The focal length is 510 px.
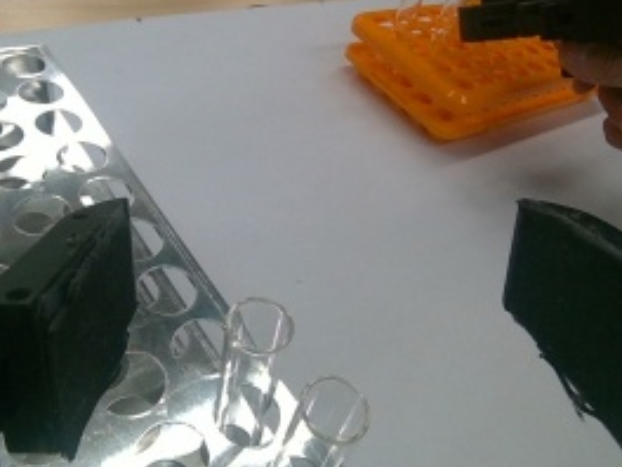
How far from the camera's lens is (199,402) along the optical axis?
0.137 metres

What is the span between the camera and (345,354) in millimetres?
247

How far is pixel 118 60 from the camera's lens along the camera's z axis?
36.5 cm

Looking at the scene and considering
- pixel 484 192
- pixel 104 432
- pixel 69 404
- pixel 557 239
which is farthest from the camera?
pixel 484 192

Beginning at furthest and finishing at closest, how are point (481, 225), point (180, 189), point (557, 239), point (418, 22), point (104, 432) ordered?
point (418, 22) → point (481, 225) → point (180, 189) → point (104, 432) → point (557, 239)

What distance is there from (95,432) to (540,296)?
0.351ft

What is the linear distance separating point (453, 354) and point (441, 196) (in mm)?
121

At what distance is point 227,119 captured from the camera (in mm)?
348

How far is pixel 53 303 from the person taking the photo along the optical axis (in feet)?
0.212

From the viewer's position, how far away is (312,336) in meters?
0.248

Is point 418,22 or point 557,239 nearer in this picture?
point 557,239

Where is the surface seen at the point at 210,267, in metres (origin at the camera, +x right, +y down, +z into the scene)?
(-0.052, 0.018, 0.260)

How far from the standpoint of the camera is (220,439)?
13.2 centimetres

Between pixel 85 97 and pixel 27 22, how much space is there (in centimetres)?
14.4

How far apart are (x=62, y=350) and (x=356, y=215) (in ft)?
0.842

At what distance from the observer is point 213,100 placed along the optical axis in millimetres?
358

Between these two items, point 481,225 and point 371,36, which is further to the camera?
point 371,36

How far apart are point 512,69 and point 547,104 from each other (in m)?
0.060

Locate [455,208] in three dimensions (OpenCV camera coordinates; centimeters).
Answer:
(9.4, -1.6, 34.3)

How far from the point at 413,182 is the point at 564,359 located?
0.873 ft

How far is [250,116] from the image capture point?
0.356 m

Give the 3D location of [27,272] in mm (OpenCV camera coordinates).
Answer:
(-40, 5, 68)
